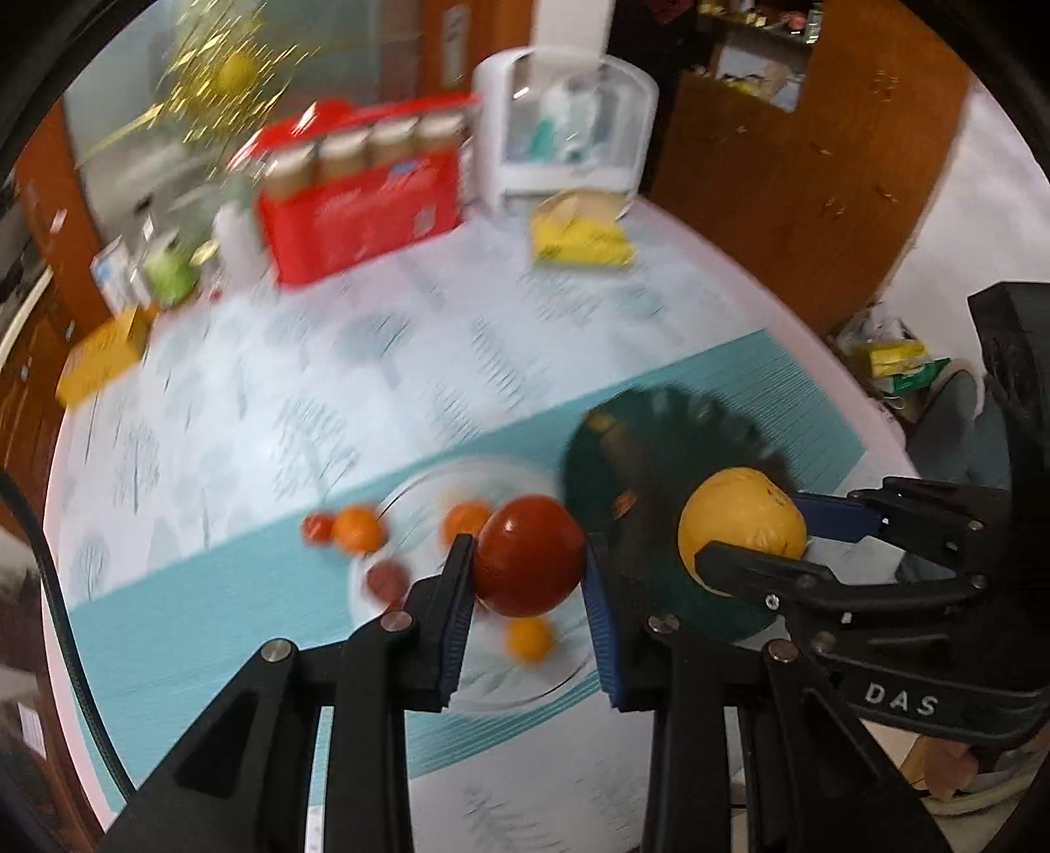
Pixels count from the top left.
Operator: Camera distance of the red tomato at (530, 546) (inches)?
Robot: About 4.1 in
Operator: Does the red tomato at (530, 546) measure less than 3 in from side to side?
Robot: Yes
